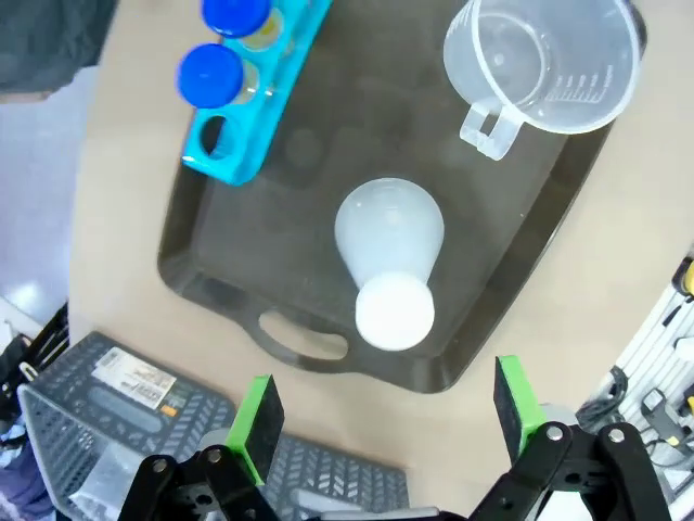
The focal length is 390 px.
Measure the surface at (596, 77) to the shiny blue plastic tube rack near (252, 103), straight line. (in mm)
211 millimetres
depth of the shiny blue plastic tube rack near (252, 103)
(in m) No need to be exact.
0.23 metres
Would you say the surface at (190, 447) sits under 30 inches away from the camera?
yes
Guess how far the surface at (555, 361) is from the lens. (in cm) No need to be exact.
36 centimetres
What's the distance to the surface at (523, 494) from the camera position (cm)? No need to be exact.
7 centimetres
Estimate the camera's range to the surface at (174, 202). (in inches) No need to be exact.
11 inches
